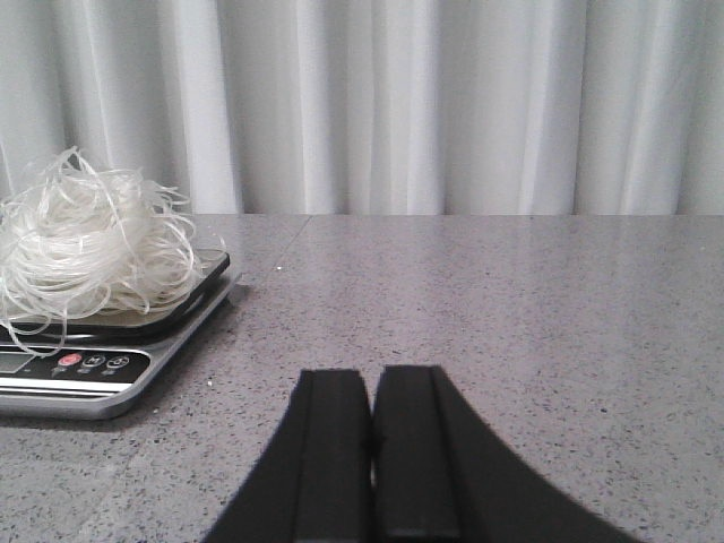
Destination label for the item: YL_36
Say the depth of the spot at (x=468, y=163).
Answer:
28.4 in
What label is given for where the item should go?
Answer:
The item should go to the place labelled YL_36.
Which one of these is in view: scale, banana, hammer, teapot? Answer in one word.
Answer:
scale
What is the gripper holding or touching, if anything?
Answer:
nothing
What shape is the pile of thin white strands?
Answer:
a rounded, tangled heap
